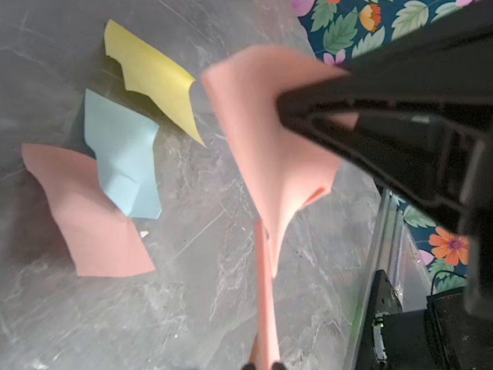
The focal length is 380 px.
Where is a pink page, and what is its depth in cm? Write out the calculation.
Pixel: (103, 240)
Opposite edges: (56, 147), (119, 276)
Size in pixels = √((119 − 56)² + (276 − 147)²) = 144 px
Real size ≈ 7.3 cm
Distance = focal length × real size ÷ size in pixels = 380 × 7.3 ÷ 144 = 19.3 cm
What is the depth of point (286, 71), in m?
0.128
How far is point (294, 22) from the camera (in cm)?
56.9
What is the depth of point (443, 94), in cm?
9.5
